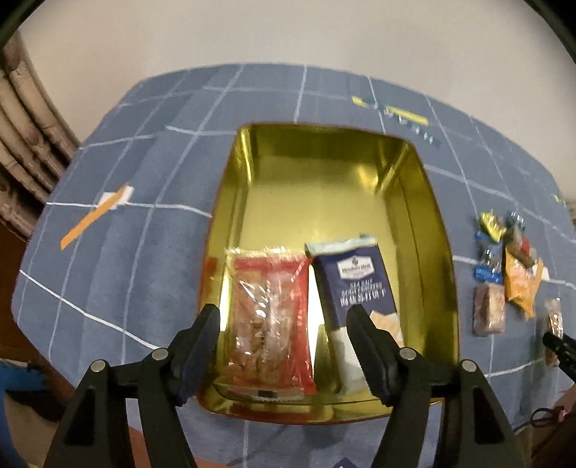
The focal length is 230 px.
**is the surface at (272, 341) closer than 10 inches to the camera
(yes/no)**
Yes.

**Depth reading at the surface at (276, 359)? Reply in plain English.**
Maybe 5.0 inches.

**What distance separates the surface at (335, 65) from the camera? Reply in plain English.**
It's roughly 14.4 inches from the lens.

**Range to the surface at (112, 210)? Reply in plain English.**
I'd say 8.5 inches.

